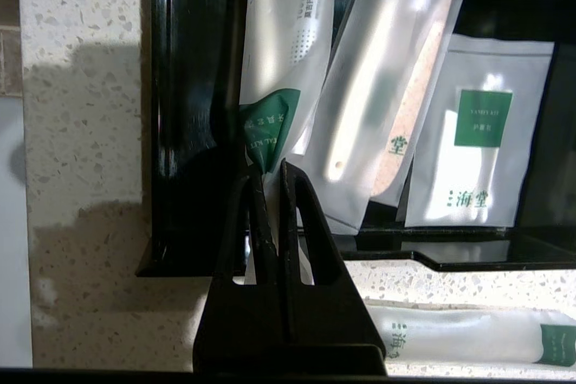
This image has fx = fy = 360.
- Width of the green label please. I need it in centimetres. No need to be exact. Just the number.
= 2
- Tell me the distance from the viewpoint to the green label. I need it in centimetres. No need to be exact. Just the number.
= 15
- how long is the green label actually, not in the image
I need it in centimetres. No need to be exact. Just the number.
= 3
